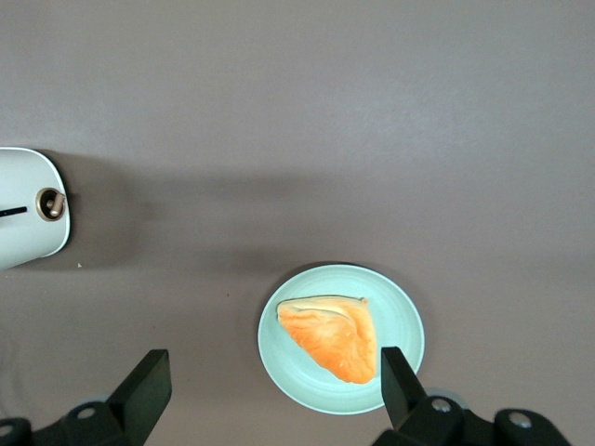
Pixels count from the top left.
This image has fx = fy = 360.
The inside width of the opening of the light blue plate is 19.0 cm.
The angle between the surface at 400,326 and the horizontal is 9°.
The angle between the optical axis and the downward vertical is 12°.
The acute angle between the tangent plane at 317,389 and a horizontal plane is 15°.
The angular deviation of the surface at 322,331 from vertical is 70°.
